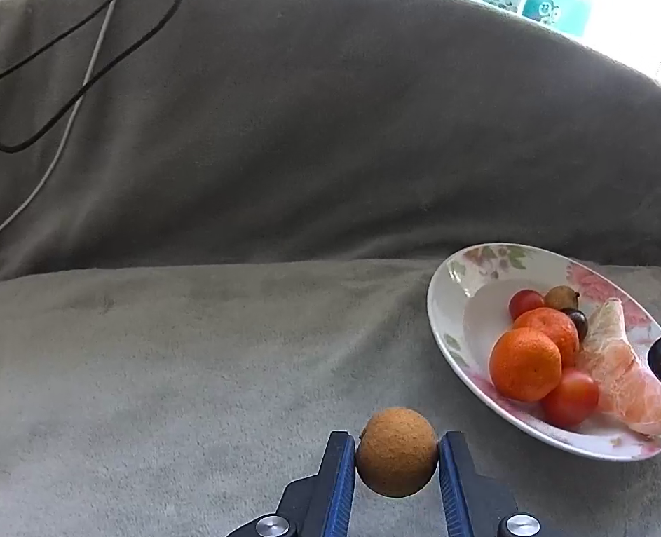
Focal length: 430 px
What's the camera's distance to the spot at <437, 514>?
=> 6.1 in, roughly.
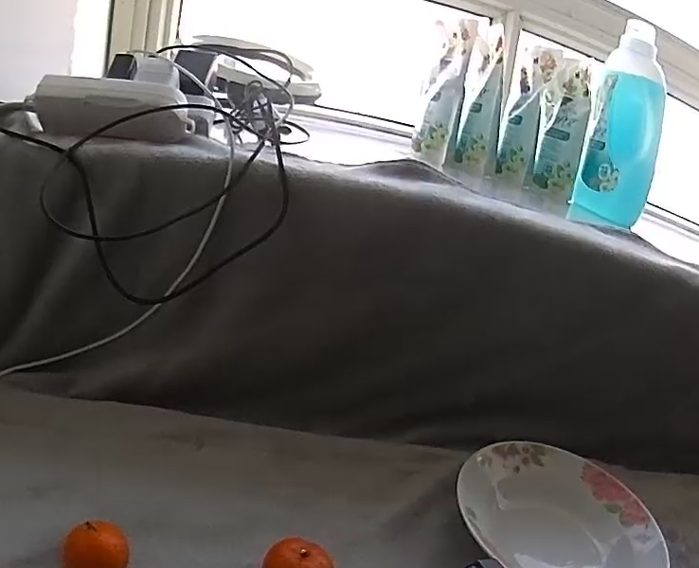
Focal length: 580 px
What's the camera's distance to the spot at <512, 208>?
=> 19.3 in, roughly.
